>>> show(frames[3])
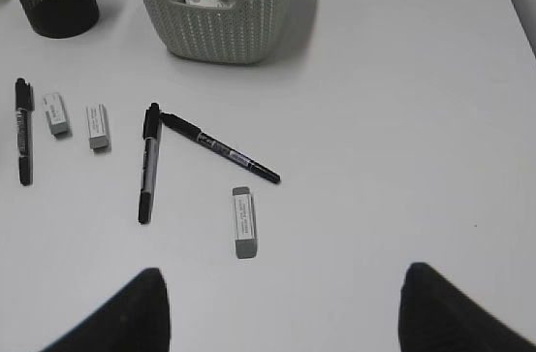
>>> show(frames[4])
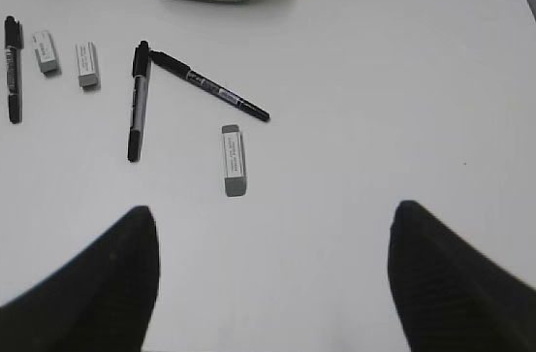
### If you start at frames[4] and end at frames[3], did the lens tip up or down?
up

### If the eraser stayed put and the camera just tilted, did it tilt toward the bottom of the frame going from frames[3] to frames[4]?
yes

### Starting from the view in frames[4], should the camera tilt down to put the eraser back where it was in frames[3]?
no

